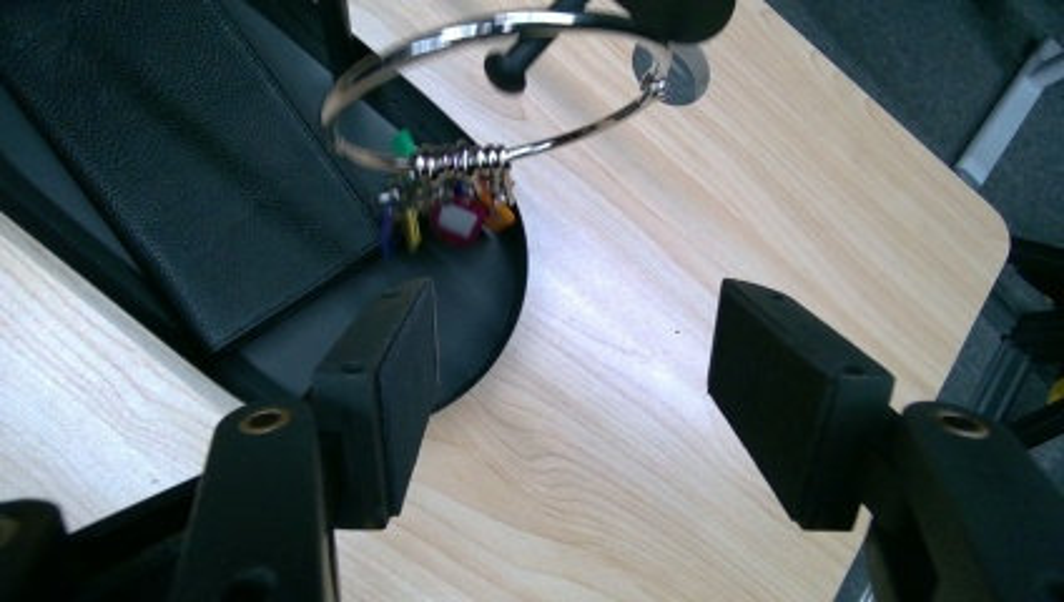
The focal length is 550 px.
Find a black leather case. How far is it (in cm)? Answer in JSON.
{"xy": [141, 84], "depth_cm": 24.8}
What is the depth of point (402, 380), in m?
0.08
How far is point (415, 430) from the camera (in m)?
0.09
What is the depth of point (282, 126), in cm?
25.4
